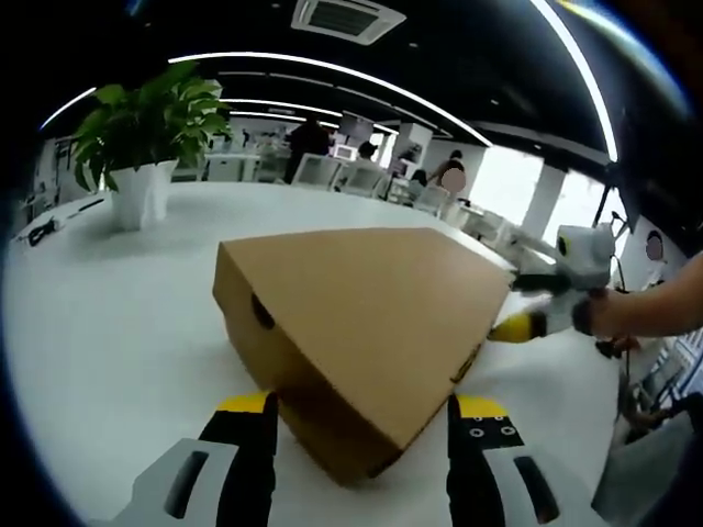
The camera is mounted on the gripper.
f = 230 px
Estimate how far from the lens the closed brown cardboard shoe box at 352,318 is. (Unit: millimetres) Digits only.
108
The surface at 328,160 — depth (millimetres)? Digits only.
1888
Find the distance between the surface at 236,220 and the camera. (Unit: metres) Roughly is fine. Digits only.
0.43
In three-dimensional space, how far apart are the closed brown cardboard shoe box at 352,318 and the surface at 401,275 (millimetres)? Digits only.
65
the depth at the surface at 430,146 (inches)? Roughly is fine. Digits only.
211
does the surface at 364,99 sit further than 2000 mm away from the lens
Yes
